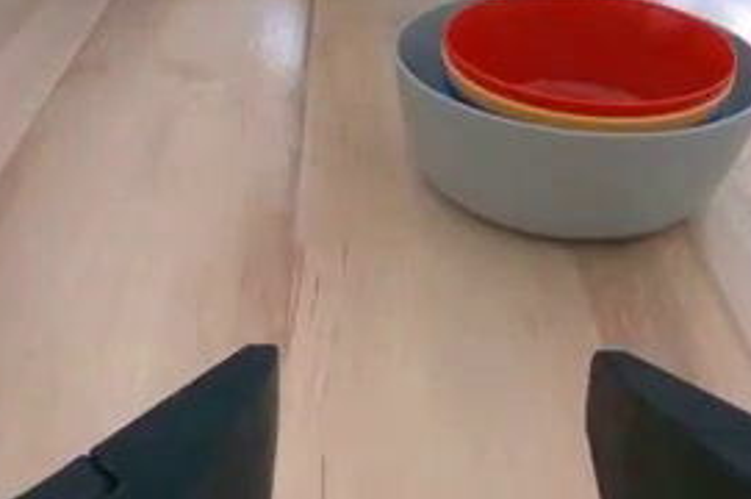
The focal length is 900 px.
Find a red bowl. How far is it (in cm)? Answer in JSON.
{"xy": [569, 51], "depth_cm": 42.9}
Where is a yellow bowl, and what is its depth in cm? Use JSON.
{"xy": [469, 92], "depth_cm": 35.9}
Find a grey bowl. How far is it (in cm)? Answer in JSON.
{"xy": [555, 181], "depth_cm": 35.2}
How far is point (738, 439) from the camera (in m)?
0.08
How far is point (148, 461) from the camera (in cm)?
7.3
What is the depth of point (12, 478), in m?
0.27
